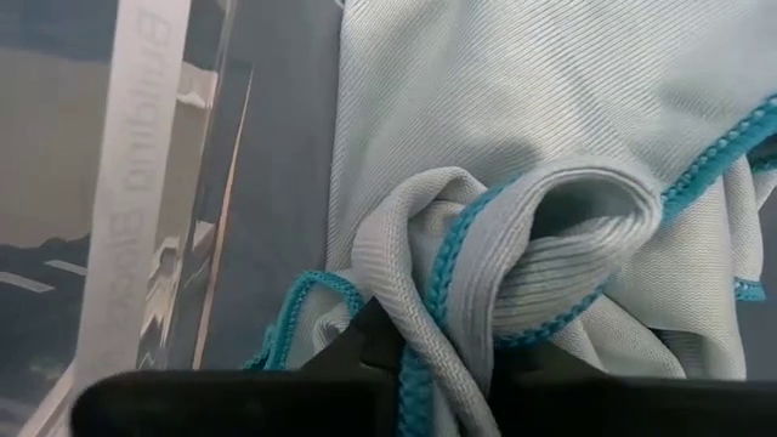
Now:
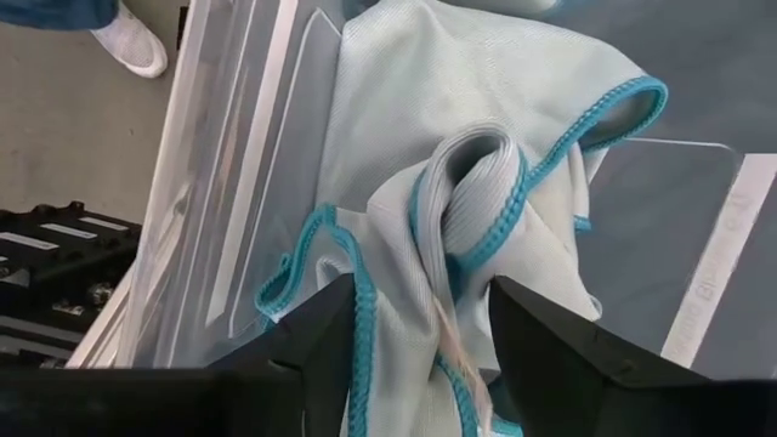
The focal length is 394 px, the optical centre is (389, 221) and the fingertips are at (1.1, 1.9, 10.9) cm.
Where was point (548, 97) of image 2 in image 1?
[680, 81]
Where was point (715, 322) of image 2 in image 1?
out of view
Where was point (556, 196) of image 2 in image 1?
[702, 244]
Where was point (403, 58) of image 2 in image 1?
[437, 30]
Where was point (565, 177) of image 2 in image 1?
[717, 211]
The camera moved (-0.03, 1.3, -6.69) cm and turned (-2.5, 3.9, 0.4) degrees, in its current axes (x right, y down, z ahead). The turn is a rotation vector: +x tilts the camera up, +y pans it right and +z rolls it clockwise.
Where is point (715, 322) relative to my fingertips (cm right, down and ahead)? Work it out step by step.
Match in image 1: out of view, so can't triangulate
Estimated depth ≈ 13.0 cm
Right of the camera ≈ 10.9 cm
Down from the camera ≈ 3.4 cm
Offset = (right, down, depth) - fingertips = (10.9, 3.4, 13.0) - (1.1, 1.9, 10.9) = (9.8, 1.5, 2.1) cm
Between the fingers? no
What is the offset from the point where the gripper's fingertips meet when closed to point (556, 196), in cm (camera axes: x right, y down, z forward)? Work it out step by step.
Match in image 1: (702, 244)
Lens distortion: small
Corrected for the turn = (702, 244) rotated by (2.5, -3.9, -0.4) degrees = (660, 224)
Shift in x = 660 - 556 = 104 px
Pixels from centre = 660 - 389 = 271 px
Depth = (focal length · move right - pixels from centre · move ahead) / shift = (394 · (-0.03) - 271 · (-6.69)) / 104 = (-11.82 - (-1812.99)) / 104 = 1801.17 / 104 = 17.3 cm
Right of the camera = (x - centre x) · depth / focal length = (556 - 389) · 17.3 / 394 = 7.3 cm
Down from the camera = (y - centre y) · depth / focal length = (196 - 221) · 17.3 / 394 = -1.1 cm
Offset = (right, down, depth) - fingertips = (7.3, -1.1, 17.3) - (1.1, 1.9, 10.9) = (6.2, -3.0, 6.4) cm
Between the fingers? no
